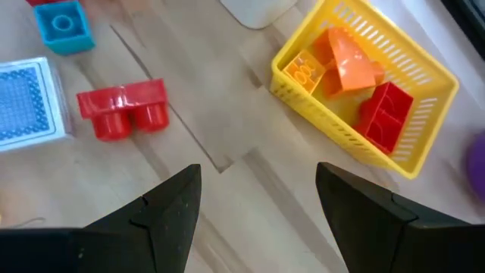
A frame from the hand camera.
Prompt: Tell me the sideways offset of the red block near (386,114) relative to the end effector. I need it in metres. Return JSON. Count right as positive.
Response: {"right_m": 0.119}

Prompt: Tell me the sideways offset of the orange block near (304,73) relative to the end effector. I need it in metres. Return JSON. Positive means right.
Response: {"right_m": 0.047}

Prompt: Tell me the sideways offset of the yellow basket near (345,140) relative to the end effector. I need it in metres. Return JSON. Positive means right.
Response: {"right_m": 0.085}

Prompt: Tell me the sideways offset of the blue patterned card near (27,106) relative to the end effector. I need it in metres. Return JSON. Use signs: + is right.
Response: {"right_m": -0.171}

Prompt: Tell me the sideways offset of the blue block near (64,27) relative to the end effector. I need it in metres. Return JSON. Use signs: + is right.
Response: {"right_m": -0.153}

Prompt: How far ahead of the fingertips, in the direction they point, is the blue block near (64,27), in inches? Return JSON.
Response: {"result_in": 4.7}

